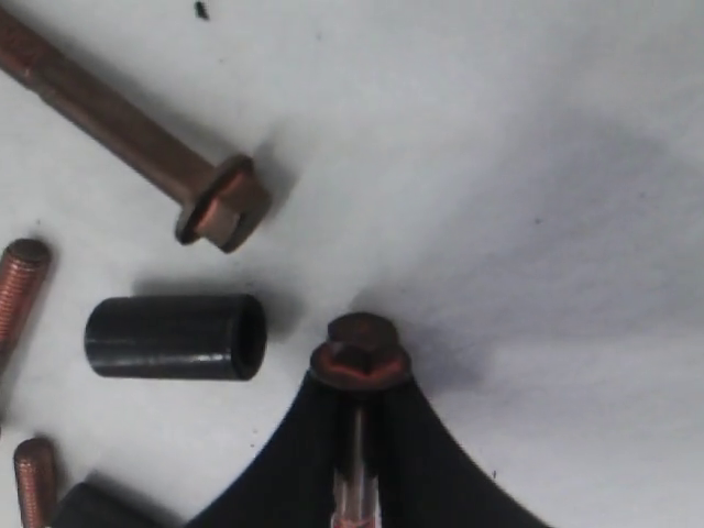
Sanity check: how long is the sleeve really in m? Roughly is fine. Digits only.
0.04
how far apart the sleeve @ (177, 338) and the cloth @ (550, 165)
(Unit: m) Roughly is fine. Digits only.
0.08
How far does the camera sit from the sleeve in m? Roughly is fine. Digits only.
0.11
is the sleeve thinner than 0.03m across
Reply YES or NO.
YES
